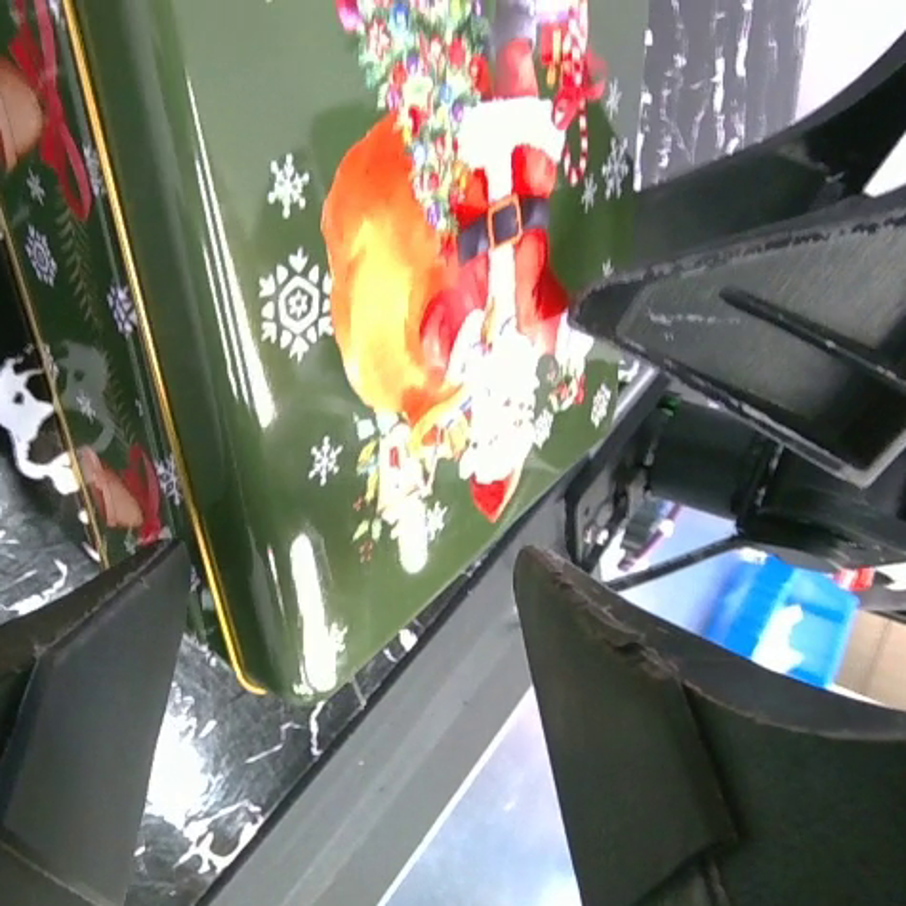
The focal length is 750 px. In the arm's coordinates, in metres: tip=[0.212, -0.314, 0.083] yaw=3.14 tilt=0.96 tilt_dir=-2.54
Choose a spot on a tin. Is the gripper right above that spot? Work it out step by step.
Tin: pixel (321, 288)
Where the gripper would land: (340, 556)
Error right in the picture ~ -0.002 m
Error up in the picture ~ 0.053 m
Picture right, in the arm's axes = (cos(yaw), sin(yaw)) = (cos(3.14), sin(3.14)) = (-1.000, 0.002)
Picture up, in the arm's axes = (-sin(yaw), cos(yaw)) = (-0.002, -1.000)
Move = error right * picture right + error up * picture up = -0.002 * (-1.000, 0.002) + 0.053 * (-0.002, -1.000) = (0.002, -0.053) m
New position = tip + move = (0.212, -0.314) + (0.002, -0.053) = (0.214, -0.367) m
Distance to move = sqrt(0.002**2 + (-0.053)**2) = 0.053 m
Lined up (within 0.02 m)? 0.053 >= 0.02, so no
